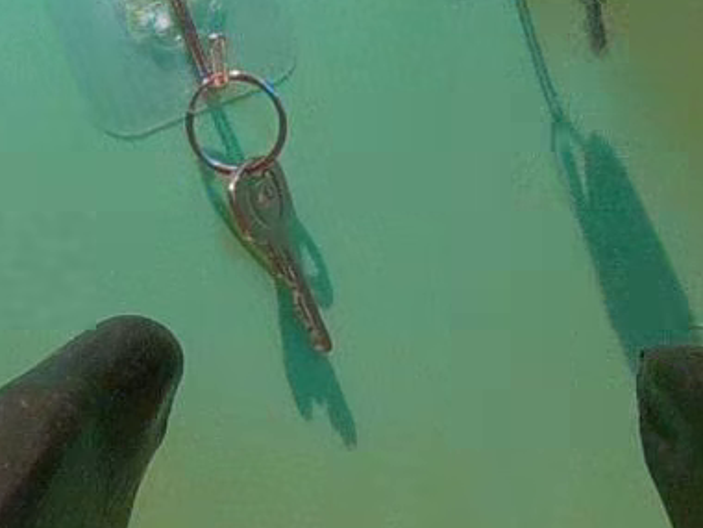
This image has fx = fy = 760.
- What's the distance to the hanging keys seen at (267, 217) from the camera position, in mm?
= 188
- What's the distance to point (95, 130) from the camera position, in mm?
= 166
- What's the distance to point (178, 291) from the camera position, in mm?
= 180
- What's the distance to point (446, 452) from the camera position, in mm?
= 229
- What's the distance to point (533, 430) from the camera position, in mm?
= 247
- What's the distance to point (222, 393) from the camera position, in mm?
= 189
